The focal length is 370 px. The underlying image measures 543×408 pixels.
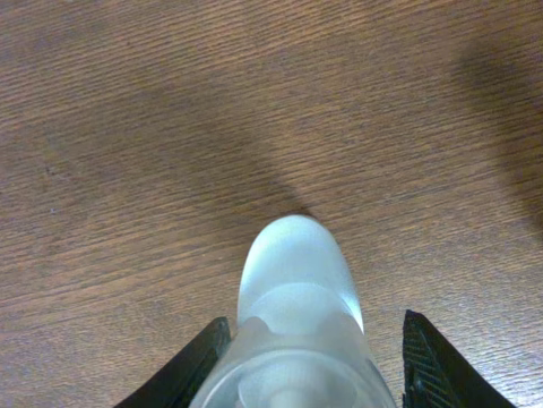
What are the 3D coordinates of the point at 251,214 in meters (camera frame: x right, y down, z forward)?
(-0.009, 0.005, 0.187)

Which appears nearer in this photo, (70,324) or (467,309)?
(467,309)

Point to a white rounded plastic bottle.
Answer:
(296,288)

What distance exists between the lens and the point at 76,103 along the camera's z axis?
0.200m

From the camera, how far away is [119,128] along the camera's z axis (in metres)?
0.196

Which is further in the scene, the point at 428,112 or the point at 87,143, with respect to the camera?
the point at 87,143

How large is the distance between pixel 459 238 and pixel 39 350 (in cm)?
22.2

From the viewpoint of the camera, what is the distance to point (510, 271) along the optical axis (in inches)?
6.74

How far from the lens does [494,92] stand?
17.4 centimetres

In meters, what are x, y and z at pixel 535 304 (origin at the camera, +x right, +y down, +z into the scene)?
(0.131, 0.050, 0.170)

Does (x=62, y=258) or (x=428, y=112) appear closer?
(x=428, y=112)

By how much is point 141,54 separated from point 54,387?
177 mm

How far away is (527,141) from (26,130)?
25.8cm

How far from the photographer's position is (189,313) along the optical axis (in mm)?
190

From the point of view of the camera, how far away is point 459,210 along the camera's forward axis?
6.88 inches

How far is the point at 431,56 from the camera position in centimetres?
17.8

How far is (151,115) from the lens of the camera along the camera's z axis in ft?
0.639

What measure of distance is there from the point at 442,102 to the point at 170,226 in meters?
0.151
